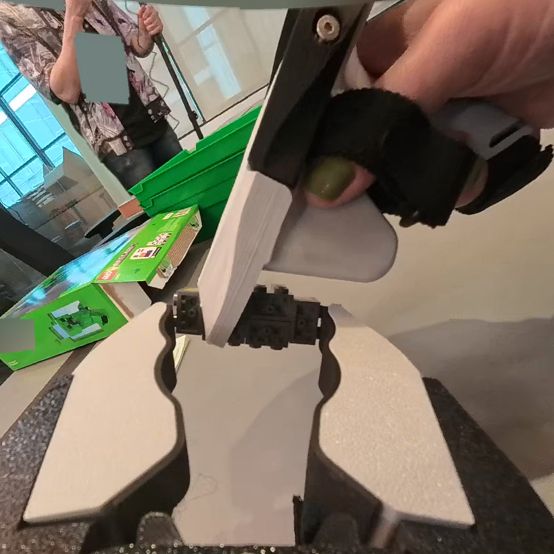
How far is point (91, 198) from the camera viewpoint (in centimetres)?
402.9

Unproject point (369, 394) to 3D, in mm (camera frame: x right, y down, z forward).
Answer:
(22, 29, 85)

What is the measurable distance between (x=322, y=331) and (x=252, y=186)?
0.054 m

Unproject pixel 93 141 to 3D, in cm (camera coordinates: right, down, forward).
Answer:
(-83.2, -58.9, 163.2)

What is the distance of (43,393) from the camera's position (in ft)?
1.314

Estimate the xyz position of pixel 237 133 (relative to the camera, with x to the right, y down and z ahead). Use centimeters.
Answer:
(-5.5, -18.2, 49.8)

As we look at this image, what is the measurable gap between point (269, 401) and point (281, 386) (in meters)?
0.013

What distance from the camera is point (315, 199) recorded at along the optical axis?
11.5 cm

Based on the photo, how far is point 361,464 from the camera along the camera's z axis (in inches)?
2.60

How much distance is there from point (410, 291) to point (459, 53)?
17.7 centimetres

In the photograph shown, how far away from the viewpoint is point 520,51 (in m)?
0.116

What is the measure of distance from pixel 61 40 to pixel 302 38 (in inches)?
70.64

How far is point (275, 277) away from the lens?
1.230 feet

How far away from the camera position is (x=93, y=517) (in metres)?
0.052

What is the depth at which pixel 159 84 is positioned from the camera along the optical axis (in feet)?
13.001

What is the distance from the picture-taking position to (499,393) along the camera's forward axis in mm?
173

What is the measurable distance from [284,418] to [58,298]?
14.49 inches
